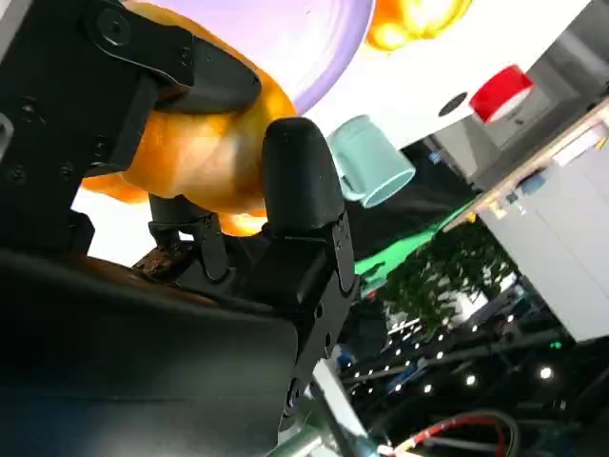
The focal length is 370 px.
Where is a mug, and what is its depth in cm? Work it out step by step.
Location: (371, 162)
Edges: (336, 129), (391, 195)
Apparent size = √((391 - 336)² + (195 - 129)²) = 86 px
True size ≈ 11.2 cm
Distance = focal length · true size / apparent size = 370 · 11.2 / 86 = 48.2 cm
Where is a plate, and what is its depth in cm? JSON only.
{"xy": [285, 38], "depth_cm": 28.5}
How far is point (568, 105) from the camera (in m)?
1.60
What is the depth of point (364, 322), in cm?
360.7
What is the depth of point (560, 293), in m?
2.22
